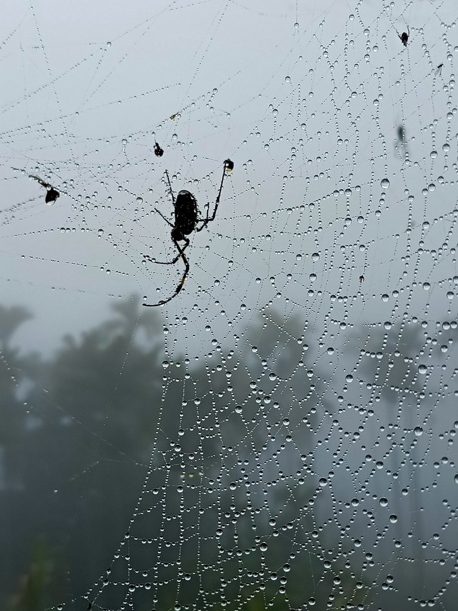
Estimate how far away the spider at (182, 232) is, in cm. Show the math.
Opposite edges: (224, 160), (173, 298)
Actual size: about 9.3 cm
Size in the image = sqrt((224 - 173)^2 + (298 - 160)^2) = 147 px
Focal length: about 690 px
Distance from the camera = focal length * actual size / size in the image = 690 * 9.3 / 147 = 43.7 cm
